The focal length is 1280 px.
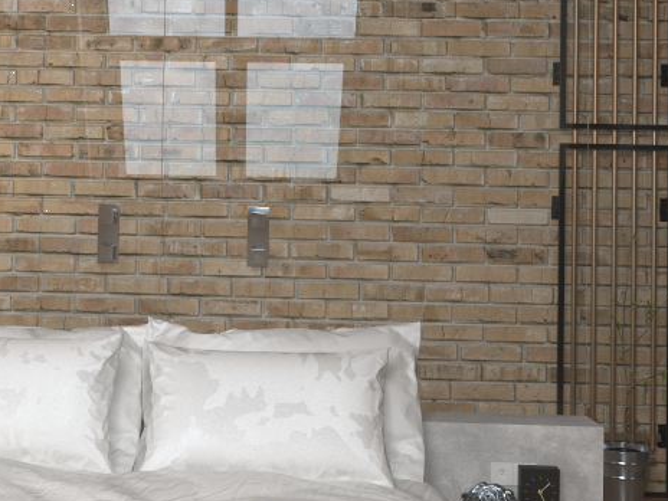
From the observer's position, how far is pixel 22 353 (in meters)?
3.71

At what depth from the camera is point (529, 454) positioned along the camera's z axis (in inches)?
163

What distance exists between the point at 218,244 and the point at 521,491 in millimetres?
1228

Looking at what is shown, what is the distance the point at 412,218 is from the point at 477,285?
31cm

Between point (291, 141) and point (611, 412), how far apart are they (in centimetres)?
193

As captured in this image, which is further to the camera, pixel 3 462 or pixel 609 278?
pixel 609 278

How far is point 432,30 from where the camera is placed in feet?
14.0

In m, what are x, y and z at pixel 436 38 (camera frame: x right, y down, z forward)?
(0.34, -0.71, 4.28)

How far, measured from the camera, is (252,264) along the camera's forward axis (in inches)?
168

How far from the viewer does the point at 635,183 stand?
533 centimetres

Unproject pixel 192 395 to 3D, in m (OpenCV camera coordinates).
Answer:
(-0.41, 0.42, 3.70)

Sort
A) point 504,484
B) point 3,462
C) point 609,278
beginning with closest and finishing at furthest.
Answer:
1. point 3,462
2. point 504,484
3. point 609,278

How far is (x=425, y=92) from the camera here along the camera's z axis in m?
4.29

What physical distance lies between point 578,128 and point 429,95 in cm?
50

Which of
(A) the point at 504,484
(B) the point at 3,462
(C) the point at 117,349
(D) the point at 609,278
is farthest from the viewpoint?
(D) the point at 609,278

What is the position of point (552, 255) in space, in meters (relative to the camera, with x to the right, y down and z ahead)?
(0.71, 0.01, 4.34)

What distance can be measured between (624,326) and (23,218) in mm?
2501

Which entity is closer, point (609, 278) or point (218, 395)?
point (218, 395)

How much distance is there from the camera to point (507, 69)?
14.1 feet

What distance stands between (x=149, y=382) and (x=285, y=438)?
54 centimetres

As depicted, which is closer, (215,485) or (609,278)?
(215,485)

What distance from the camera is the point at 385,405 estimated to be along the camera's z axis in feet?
12.9

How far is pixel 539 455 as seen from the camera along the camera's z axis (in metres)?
4.15
